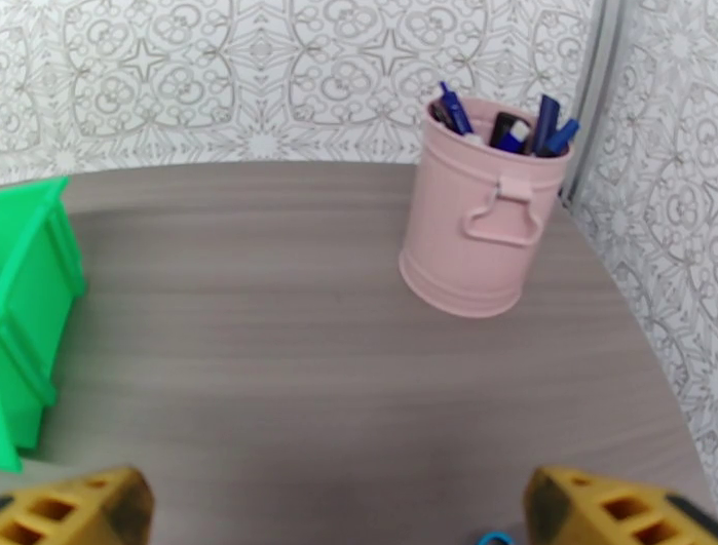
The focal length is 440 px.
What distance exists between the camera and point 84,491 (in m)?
0.07

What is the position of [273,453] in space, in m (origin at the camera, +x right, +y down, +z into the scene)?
(-0.041, 0.087, 0.193)

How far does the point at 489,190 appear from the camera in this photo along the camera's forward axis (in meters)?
0.22

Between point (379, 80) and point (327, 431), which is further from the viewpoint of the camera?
point (379, 80)

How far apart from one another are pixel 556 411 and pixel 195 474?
199mm

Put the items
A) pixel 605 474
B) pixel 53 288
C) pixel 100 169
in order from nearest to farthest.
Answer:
pixel 605 474, pixel 53 288, pixel 100 169

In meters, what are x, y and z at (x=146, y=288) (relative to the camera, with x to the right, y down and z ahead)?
(-0.145, 0.010, 0.268)

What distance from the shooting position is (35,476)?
154mm

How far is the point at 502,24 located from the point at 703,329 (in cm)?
34.7

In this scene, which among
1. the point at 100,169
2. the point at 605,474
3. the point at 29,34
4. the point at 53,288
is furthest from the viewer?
the point at 100,169

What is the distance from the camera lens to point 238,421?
0.20 m

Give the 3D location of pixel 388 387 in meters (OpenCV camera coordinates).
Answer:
(0.016, 0.062, 0.228)

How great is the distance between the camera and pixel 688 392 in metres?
0.28

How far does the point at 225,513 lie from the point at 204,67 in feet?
1.26

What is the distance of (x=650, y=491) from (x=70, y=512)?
4.91 inches

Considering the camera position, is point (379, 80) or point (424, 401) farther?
point (379, 80)

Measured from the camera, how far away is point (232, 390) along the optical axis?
0.713 feet

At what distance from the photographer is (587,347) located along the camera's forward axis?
10.25 inches

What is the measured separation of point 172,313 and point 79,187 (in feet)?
0.76

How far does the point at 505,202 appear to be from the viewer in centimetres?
21.8

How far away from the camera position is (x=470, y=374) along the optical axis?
24.0cm

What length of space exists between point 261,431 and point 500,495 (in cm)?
12.4

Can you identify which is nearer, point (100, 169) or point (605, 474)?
point (605, 474)
